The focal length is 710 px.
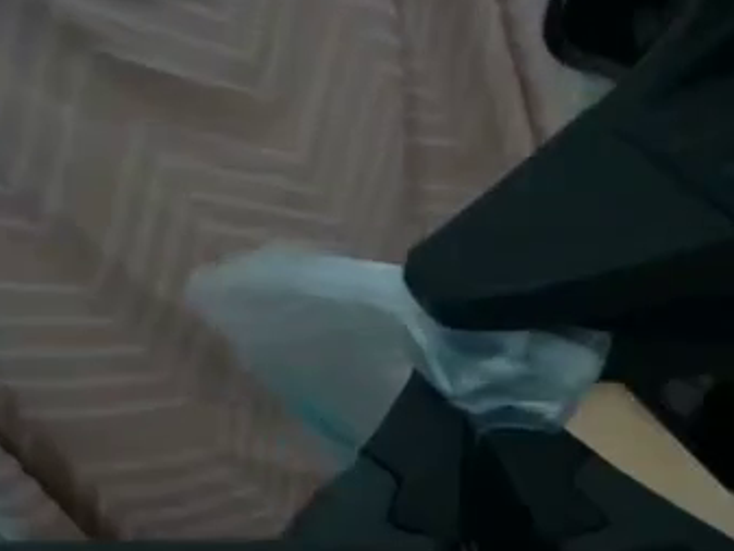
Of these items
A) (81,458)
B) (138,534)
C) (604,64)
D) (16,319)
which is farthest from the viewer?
(138,534)

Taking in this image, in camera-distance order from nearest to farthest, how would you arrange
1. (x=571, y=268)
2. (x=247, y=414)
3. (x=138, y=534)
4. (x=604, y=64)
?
(x=571, y=268) → (x=604, y=64) → (x=138, y=534) → (x=247, y=414)

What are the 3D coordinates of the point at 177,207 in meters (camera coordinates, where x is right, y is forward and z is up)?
(-0.253, 0.955, 0.090)

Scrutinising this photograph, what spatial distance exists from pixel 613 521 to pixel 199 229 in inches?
37.57

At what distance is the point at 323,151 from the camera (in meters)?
1.049

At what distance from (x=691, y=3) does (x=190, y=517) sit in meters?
1.104

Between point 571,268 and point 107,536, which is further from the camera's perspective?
point 107,536

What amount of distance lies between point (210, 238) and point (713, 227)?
94.7 cm

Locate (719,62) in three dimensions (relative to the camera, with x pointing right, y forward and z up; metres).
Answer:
(0.049, 0.095, 0.030)

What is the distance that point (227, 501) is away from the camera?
3.688ft

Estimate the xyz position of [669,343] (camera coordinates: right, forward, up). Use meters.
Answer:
(0.042, 0.097, -0.009)

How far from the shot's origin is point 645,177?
0.087m

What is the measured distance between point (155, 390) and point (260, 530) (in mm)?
333

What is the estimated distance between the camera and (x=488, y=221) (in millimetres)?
89

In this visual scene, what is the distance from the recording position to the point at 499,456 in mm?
78

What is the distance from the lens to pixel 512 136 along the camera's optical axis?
4.076 ft

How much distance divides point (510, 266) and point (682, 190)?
0.076ft

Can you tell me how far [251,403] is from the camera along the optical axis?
114.0cm

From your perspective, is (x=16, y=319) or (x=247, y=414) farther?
(x=247, y=414)

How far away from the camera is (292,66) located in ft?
3.227

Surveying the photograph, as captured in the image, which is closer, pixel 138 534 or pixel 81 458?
pixel 81 458

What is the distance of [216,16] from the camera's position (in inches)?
35.76
